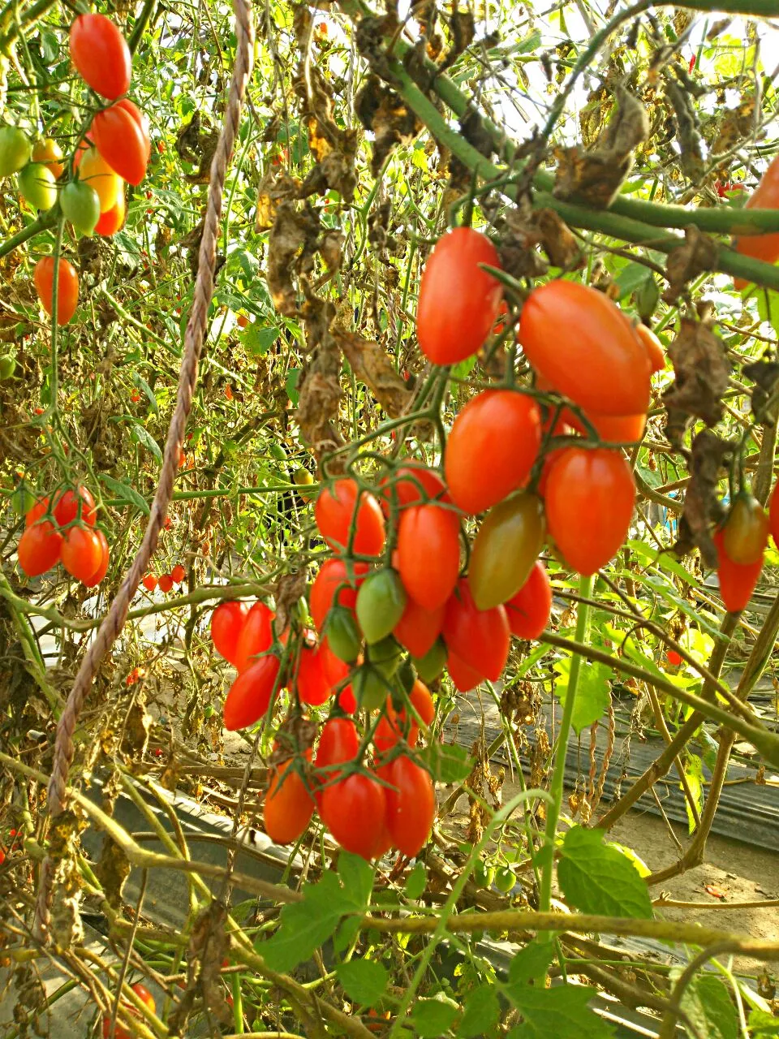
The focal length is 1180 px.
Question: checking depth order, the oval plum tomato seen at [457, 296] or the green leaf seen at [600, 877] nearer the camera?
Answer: the oval plum tomato

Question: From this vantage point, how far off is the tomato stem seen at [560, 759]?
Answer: around 0.516m

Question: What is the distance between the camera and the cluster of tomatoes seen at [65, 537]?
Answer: around 0.610m

